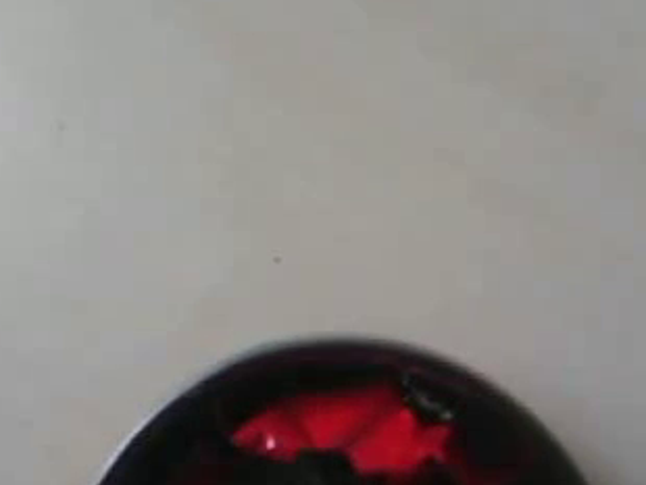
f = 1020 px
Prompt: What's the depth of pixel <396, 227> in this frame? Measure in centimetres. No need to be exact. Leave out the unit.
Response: 20

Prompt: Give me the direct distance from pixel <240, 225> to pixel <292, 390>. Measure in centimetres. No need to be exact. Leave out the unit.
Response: 8

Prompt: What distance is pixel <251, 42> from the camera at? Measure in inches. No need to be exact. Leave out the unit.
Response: 8

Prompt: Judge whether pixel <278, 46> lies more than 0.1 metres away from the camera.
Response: Yes

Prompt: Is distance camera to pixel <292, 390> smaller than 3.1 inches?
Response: No

